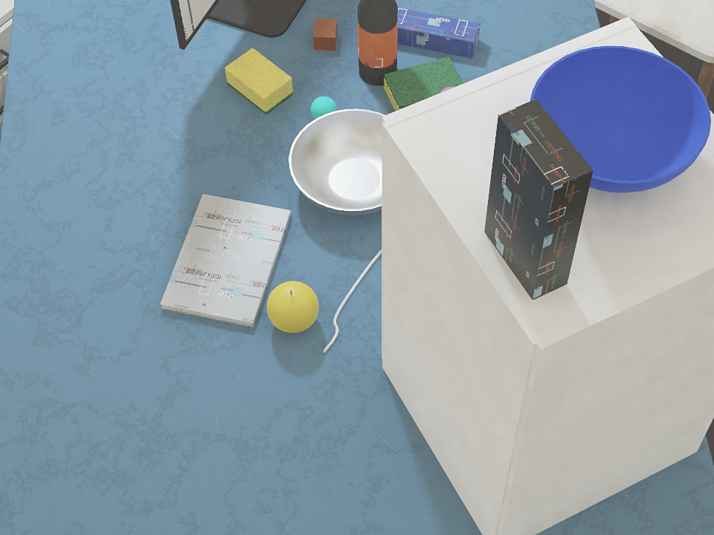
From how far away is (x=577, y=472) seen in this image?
4.674 ft

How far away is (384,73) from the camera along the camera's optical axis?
1924 millimetres

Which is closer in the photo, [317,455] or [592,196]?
[592,196]

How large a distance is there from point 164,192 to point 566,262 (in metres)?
0.878

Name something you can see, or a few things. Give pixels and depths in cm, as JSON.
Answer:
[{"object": "sponge", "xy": [259, 81], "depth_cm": 190.2}]

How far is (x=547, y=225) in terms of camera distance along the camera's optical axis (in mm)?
1032

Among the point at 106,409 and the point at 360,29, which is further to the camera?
the point at 360,29

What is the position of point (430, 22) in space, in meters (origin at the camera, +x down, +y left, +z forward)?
(-0.387, -0.116, 1.967)

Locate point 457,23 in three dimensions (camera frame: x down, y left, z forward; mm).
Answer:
(-385, -159, 1965)

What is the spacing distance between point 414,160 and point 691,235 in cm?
27.3

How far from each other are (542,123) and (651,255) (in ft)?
0.683

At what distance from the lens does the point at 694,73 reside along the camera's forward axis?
3.105 metres

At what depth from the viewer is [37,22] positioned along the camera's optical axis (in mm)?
2034

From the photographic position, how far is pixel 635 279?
1.141 meters

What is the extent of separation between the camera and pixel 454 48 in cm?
196.6

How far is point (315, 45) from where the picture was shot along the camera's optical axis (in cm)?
198.2

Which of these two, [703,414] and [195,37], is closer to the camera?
[703,414]

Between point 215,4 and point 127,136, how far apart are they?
0.804 ft
